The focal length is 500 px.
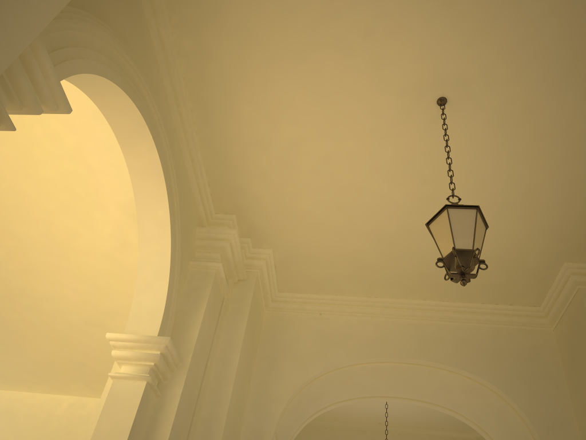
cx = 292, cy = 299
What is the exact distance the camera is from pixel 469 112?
5346 millimetres

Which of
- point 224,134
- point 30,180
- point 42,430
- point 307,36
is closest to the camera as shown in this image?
point 307,36

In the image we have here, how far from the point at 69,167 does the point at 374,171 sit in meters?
4.04

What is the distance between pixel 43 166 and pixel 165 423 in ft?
13.3

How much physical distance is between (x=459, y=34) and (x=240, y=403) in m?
4.91

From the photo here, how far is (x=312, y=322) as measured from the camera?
798 cm

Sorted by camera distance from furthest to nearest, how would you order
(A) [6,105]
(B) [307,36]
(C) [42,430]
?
(C) [42,430]
(B) [307,36]
(A) [6,105]

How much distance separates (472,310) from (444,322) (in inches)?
18.0

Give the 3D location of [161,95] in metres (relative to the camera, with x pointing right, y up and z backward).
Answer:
(-1.36, 2.12, -5.21)

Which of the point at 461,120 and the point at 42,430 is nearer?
the point at 461,120

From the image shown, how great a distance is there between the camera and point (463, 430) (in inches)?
443

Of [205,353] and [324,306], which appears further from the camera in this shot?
[324,306]

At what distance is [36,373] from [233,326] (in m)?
7.34

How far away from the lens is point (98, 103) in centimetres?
447

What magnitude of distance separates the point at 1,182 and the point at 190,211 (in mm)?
2985

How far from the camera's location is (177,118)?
559cm

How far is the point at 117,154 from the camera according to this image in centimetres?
646

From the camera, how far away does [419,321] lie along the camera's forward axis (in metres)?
7.87

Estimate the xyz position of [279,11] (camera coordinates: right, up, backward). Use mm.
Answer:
(-128, 2747, -4781)

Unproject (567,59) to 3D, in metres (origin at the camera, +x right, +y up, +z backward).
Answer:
(2.64, 2.31, -4.82)

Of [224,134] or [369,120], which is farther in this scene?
[224,134]

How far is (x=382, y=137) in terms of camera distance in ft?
18.7

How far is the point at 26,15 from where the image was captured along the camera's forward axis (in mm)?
2560
